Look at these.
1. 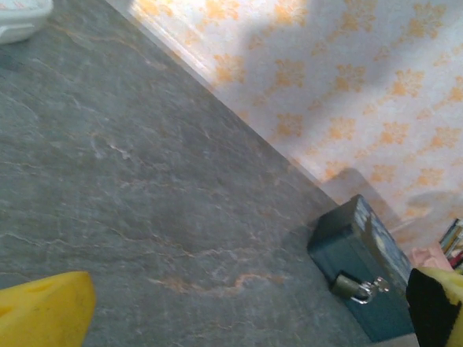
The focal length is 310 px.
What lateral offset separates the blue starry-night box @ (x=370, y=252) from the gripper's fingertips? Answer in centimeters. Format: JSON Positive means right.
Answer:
{"right_cm": 15.0}
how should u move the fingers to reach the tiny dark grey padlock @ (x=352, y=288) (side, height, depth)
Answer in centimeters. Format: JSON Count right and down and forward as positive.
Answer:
{"right_cm": 13.2, "down_cm": 24.5, "forward_cm": 23.0}
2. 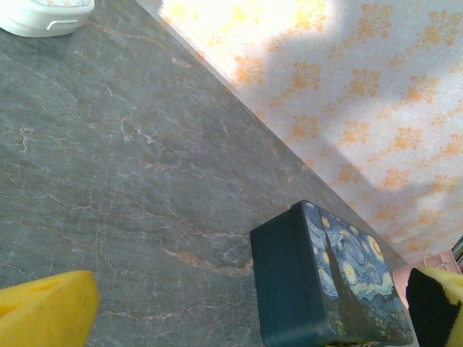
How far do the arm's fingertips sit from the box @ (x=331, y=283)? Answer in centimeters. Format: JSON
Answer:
{"estimate_cm": 20.5}
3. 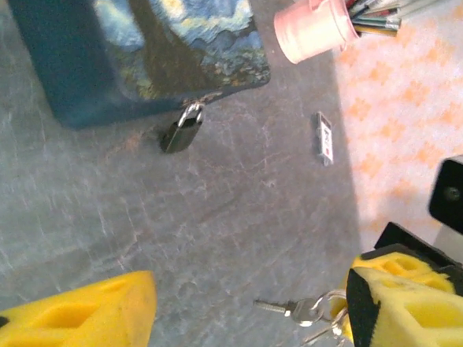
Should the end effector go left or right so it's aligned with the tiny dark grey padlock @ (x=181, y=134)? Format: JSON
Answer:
{"estimate": "left"}
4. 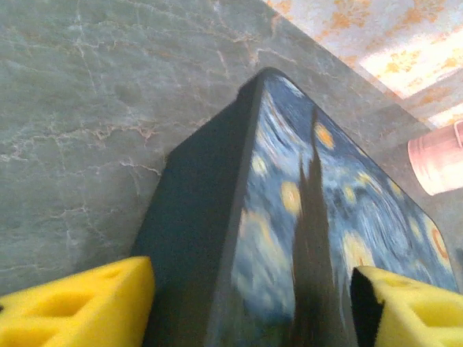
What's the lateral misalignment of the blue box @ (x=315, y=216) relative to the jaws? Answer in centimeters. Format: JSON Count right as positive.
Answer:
{"right_cm": 2.3}
